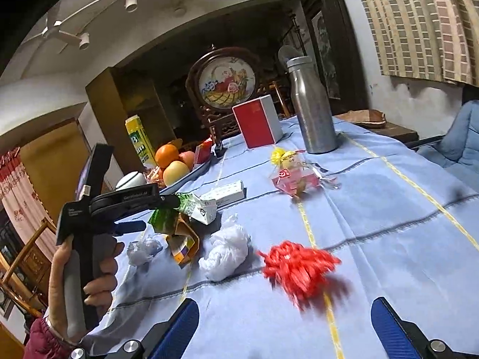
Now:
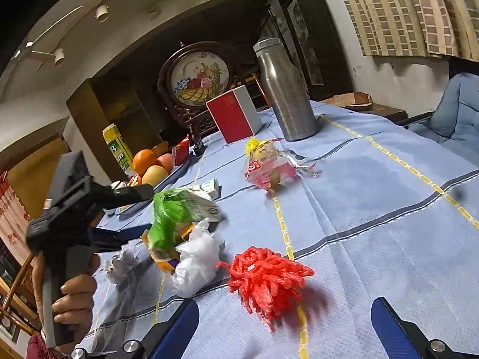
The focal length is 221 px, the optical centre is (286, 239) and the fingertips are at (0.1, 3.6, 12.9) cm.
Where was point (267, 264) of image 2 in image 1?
[304, 253]
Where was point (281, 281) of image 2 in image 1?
[318, 266]
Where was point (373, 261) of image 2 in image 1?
[385, 261]
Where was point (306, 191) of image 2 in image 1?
[328, 199]
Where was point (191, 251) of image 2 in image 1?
[225, 237]
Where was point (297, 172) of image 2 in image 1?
[320, 182]
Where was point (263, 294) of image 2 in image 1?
[302, 275]
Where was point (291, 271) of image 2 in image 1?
[324, 260]
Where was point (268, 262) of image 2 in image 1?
[304, 251]
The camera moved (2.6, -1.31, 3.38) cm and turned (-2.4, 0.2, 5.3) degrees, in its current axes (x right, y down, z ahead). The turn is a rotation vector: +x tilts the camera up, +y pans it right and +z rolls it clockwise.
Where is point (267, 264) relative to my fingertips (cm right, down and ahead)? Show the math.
Same point in image 1: (304, 253)
Lens distortion: small
Corrected for the turn = (304, 253) rotated by (2.4, -0.2, -5.3) degrees = (304, 242)
Shift in x = 304 - 267 = 37 px
Pixels from centre = 304 - 286 = 18 px
Depth = (focal length * move right - pixels from centre * move ahead) / shift = (221 * 2.6 - 18 * 3.38) / 37 = (574.6 - 60.84) / 37 = 513.76 / 37 = 13.9 cm
Right of the camera = (x - centre x) * depth / focal length = (267 - 286) * 13.9 / 221 = -1.2 cm
Down from the camera = (y - centre y) * depth / focal length = (264 - 239) * 13.9 / 221 = 1.6 cm
Offset = (right, down, depth) - fingertips = (-1.2, 1.6, 13.9) - (0.1, 3.6, 12.9) = (-1.3, -2.0, 1.0) cm
Between the fingers? maybe
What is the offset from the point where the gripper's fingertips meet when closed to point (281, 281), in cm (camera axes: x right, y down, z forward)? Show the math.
Same point in image 1: (318, 266)
Lens distortion: small
Corrected for the turn = (318, 266) rotated by (2.4, -0.2, -5.3) degrees = (319, 254)
Shift in x = 319 - 281 = 38 px
Pixels from centre = 319 - 286 = 33 px
Depth = (focal length * move right - pixels from centre * move ahead) / shift = (221 * 2.6 - 33 * 3.38) / 38 = (574.6 - 111.54) / 38 = 463.06 / 38 = 12.2 cm
Right of the camera = (x - centre x) * depth / focal length = (281 - 286) * 12.2 / 221 = -0.3 cm
Down from the camera = (y - centre y) * depth / focal length = (281 - 239) * 12.2 / 221 = 2.3 cm
Offset = (right, down, depth) - fingertips = (-0.3, 2.3, 12.2) - (0.1, 3.6, 12.9) = (-0.4, -1.3, -0.7) cm
Between the fingers? maybe
